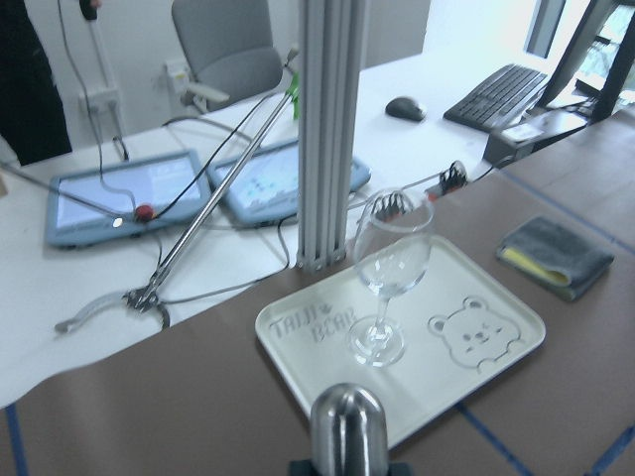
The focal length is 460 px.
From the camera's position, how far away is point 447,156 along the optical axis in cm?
100.9

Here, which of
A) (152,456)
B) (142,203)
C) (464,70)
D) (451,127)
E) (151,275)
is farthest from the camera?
(464,70)

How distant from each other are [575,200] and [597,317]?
10.02 inches

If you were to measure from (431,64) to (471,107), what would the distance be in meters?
0.33

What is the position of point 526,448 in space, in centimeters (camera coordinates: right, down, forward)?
(21.1, 21.1, 46.6)

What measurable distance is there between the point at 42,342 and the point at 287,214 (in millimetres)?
429

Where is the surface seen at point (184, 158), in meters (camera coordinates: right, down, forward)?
(-0.294, -0.181, 1.013)

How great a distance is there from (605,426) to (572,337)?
0.396 feet

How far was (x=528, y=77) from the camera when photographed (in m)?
1.27

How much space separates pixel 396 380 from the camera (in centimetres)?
53.0

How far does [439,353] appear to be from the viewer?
0.56 meters

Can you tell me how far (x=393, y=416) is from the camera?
496 millimetres

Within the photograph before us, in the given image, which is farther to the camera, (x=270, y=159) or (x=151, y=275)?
(x=270, y=159)

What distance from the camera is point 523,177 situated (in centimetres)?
84.2

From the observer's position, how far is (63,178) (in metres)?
0.94

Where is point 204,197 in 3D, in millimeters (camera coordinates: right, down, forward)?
(-218, -83, 890)

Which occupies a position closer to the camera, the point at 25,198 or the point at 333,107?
the point at 333,107

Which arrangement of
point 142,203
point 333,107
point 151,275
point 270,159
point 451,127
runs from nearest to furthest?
point 333,107, point 151,275, point 142,203, point 270,159, point 451,127

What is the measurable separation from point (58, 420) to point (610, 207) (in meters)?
0.85

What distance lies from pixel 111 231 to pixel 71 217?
3.64 inches

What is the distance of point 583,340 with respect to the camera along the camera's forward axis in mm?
573

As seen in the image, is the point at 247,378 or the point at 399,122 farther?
the point at 399,122

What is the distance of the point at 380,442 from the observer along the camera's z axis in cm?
15.6
